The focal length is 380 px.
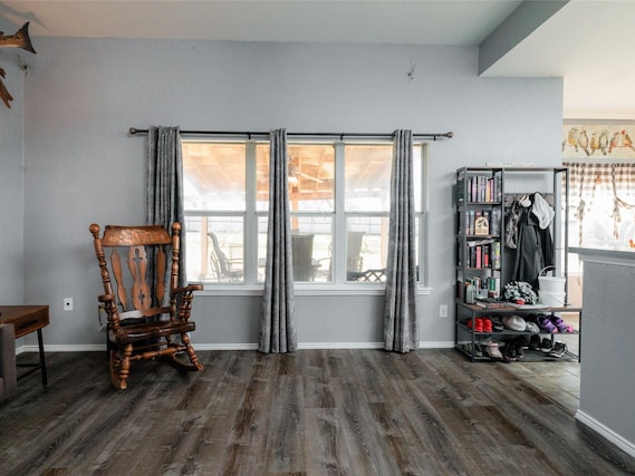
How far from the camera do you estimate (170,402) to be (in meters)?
2.49

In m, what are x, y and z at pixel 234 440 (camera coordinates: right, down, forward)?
(-0.46, 1.12, 2.06)

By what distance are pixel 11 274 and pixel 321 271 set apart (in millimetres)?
2838

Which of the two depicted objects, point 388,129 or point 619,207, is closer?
point 388,129

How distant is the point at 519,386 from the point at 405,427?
118 cm

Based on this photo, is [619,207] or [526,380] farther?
[619,207]

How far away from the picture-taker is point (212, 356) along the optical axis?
3408 millimetres

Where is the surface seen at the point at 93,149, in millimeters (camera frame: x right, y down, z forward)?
(-2107, -828, 3488)

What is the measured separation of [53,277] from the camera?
3488mm

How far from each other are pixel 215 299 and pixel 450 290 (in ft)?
7.49

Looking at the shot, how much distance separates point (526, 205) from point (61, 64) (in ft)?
14.9

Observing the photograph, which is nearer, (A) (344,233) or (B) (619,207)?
(A) (344,233)

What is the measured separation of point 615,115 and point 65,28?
6.53 m

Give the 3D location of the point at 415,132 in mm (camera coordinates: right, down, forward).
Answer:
(948, -1026, 3647)

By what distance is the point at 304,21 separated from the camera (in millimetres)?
3221

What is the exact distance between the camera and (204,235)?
370cm

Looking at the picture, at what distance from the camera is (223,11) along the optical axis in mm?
3065

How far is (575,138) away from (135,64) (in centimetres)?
553

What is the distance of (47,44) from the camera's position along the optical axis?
135 inches

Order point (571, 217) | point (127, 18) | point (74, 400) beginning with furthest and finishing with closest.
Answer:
point (571, 217)
point (127, 18)
point (74, 400)

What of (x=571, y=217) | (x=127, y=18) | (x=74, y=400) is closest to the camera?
(x=74, y=400)

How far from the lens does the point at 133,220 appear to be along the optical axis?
11.5ft

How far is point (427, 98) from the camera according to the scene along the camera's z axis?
144 inches
